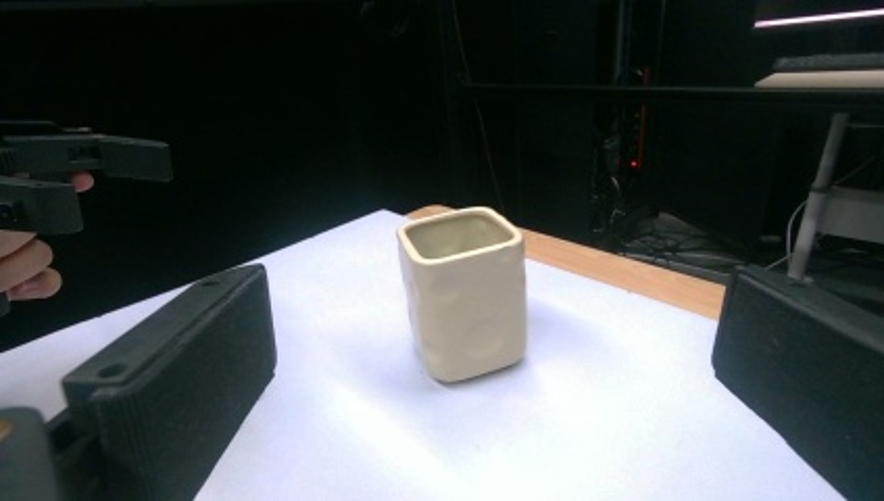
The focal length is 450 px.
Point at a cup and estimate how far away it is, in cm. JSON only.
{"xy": [463, 293], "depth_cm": 30.6}
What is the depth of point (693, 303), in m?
0.44
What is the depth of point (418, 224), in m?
0.36
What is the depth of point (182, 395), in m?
0.06
